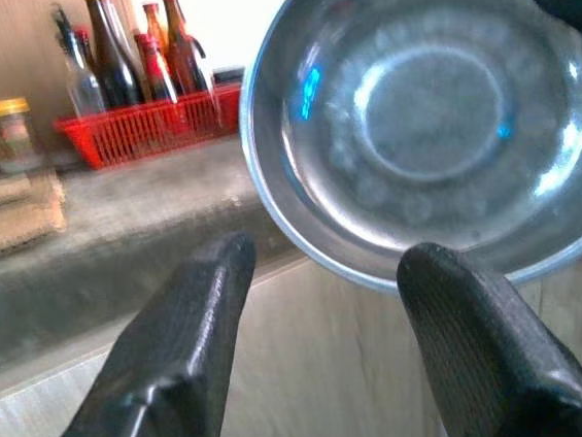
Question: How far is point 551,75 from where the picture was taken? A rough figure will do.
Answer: ~16 cm.

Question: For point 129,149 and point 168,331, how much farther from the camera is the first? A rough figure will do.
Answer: ~62 cm.

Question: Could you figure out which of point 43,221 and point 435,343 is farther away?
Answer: Point 43,221.

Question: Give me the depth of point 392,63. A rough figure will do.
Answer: ~19 cm.

